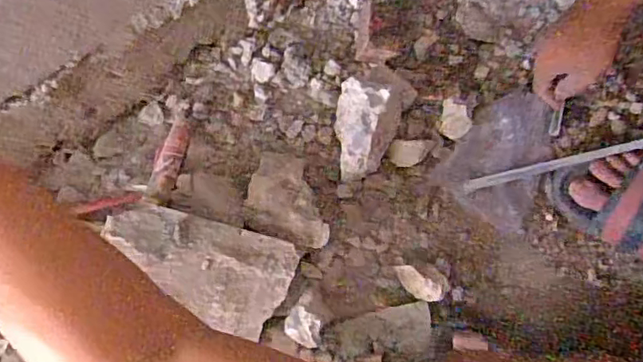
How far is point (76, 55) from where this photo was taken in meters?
0.524

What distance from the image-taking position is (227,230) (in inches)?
22.64

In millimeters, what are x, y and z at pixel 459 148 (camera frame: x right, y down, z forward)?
(161, -37, 664)

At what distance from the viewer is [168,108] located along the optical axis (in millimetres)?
656

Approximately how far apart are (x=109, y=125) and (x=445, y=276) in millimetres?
415

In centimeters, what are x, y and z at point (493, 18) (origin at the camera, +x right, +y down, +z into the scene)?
(21.3, -20.1, 70.9)

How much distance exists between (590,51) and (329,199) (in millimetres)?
361

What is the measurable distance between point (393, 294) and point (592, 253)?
0.742ft

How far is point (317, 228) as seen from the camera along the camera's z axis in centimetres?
59.5

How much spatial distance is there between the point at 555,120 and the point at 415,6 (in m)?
0.219

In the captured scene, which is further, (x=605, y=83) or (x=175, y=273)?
(x=605, y=83)

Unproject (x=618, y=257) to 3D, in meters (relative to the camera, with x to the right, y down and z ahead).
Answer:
(0.327, 0.085, 0.630)

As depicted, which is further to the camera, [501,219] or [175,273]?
[501,219]

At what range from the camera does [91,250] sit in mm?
306

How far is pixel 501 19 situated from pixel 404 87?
0.512ft

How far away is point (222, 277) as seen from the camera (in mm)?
566

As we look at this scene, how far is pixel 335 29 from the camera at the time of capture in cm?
70.2

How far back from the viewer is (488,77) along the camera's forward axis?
2.253 feet

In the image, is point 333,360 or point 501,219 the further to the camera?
point 501,219

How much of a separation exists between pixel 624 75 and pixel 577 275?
0.243 metres

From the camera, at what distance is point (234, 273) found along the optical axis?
0.566 meters
